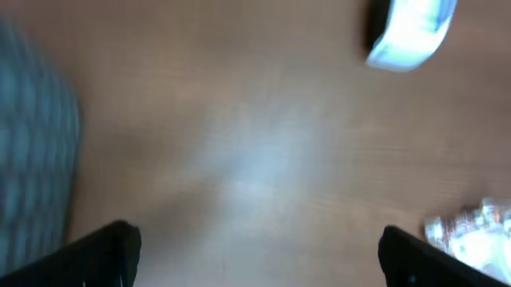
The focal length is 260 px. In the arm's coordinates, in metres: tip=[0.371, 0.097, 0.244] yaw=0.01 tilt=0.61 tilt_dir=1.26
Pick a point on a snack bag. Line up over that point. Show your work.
Snack bag: pixel (472, 231)
Where the gripper would land: (215, 191)
Error right in the image: about 0.372 m
Error up in the image: about -0.059 m
Image right, in the arm's axes = (cos(yaw), sin(yaw)) = (cos(0.01), sin(0.01)) = (1.000, 0.010)
Image up, in the arm's axes = (-sin(yaw), cos(yaw)) = (-0.010, 1.000)
Move = error right * image right + error up * image up = 0.372 * (1.000, 0.010) + (-0.059) * (-0.010, 1.000) = (0.373, -0.055) m
New position = tip + move = (0.371, 0.097) + (0.373, -0.055) = (0.744, 0.042) m
Distance to move = sqrt(0.373^2 + (-0.055)^2) = 0.377 m
Lined up before moving (within 0.02 m)? 0.377 >= 0.02, so no
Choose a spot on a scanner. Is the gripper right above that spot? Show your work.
Scanner: pixel (410, 32)
Where the gripper would land: (215, 191)
Error right in the image: about 0.259 m
Error up in the image: about 0.220 m
Image right, in the arm's axes = (cos(yaw), sin(yaw)) = (cos(0.01), sin(0.01)) = (1.000, 0.010)
Image up, in the arm's axes = (-sin(yaw), cos(yaw)) = (-0.010, 1.000)
Move = error right * image right + error up * image up = 0.259 * (1.000, 0.010) + 0.220 * (-0.010, 1.000) = (0.257, 0.223) m
New position = tip + move = (0.371, 0.097) + (0.257, 0.223) = (0.628, 0.320) m
Distance to move = sqrt(0.257^2 + 0.223^2) = 0.340 m
Lined up (within 0.02 m)? 0.340 >= 0.02, so no
